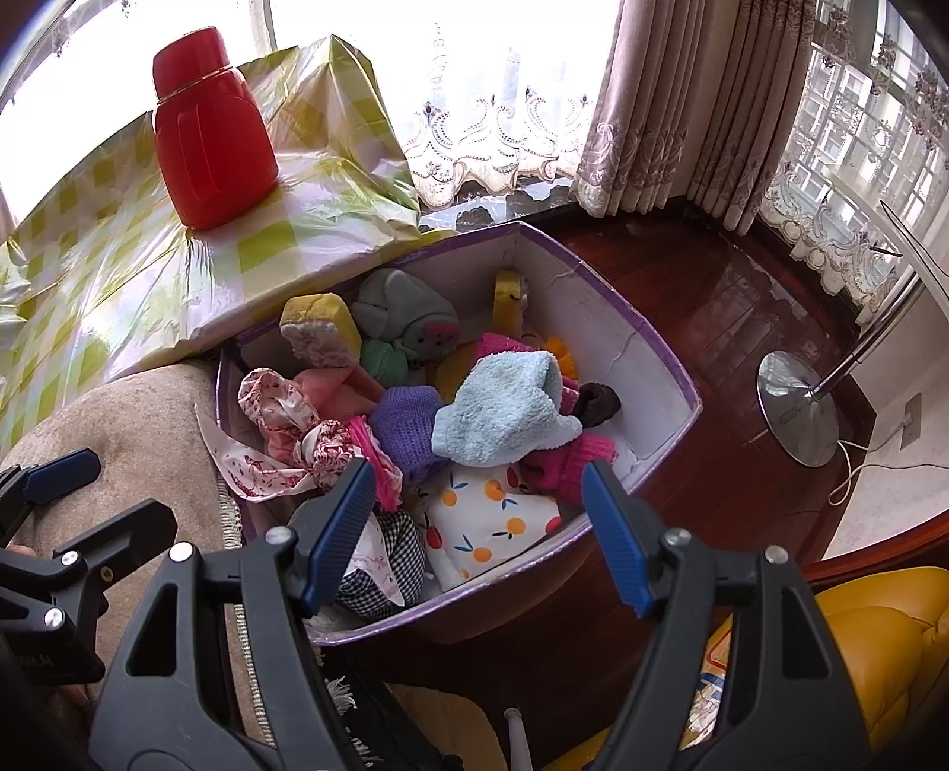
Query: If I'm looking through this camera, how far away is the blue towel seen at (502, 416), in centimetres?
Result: 22.5 cm
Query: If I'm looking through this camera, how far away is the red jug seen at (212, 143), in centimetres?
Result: 21.7 cm
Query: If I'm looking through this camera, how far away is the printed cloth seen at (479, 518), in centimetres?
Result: 24.1 cm
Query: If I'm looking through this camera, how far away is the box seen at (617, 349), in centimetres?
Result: 29.3 cm
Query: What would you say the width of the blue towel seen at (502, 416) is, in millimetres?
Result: 94 mm
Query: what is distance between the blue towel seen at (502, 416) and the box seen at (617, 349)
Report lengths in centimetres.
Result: 13.1 cm
